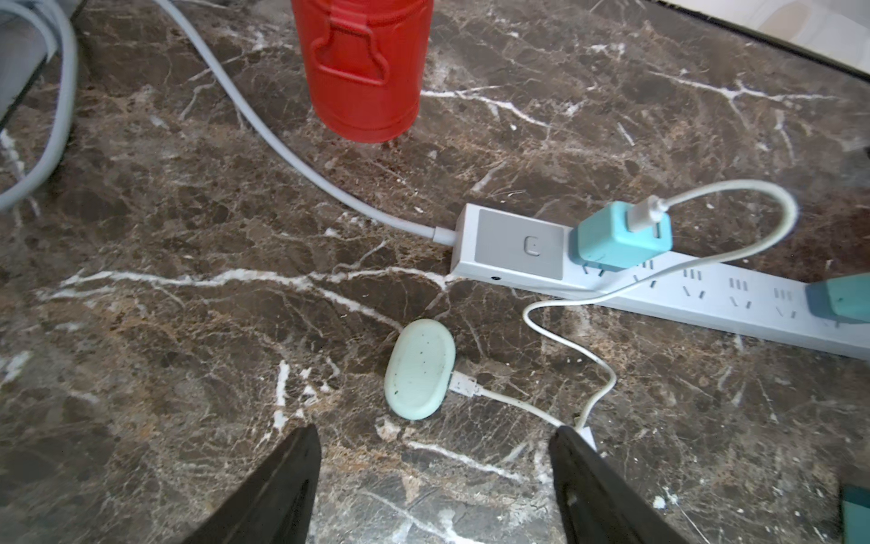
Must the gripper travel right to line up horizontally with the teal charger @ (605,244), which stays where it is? Yes.
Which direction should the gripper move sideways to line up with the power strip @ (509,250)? Right.
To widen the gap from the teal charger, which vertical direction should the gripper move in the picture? Down.
